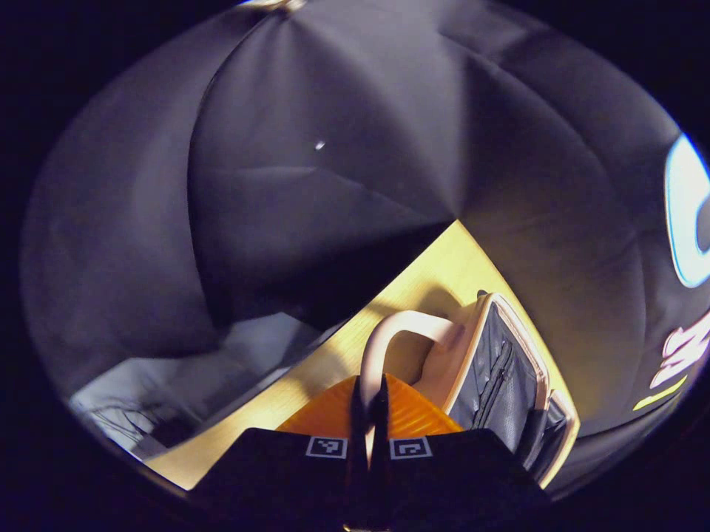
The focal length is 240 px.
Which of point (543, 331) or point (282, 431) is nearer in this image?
point (282, 431)

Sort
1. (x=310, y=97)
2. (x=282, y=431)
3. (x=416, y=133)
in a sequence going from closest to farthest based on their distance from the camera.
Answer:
(x=282, y=431) → (x=310, y=97) → (x=416, y=133)

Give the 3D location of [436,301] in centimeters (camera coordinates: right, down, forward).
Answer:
(11.2, 5.5, 30.7)

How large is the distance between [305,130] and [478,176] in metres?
0.283

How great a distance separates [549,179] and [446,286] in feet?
0.813

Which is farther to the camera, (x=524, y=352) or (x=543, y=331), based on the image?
(x=543, y=331)

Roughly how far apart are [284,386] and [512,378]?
0.887 ft

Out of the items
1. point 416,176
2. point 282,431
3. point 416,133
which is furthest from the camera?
point 416,176

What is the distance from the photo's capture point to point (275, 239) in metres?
0.397

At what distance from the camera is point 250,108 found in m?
0.198

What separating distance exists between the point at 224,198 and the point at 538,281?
573 millimetres

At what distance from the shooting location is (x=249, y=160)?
26.9 cm

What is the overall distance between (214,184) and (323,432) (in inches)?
13.43

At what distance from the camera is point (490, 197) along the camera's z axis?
1.125 ft

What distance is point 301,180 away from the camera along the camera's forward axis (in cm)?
33.0

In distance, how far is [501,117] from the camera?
0.218m

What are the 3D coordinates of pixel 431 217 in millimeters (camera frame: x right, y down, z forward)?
(146, -107, 430)

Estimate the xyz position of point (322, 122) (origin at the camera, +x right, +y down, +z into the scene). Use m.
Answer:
(-0.046, -0.209, 0.250)

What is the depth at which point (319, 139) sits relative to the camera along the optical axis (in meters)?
0.274

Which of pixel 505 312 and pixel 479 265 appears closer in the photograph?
pixel 505 312

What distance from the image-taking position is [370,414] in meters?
0.097

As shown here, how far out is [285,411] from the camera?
0.500 ft

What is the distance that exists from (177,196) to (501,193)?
468 mm
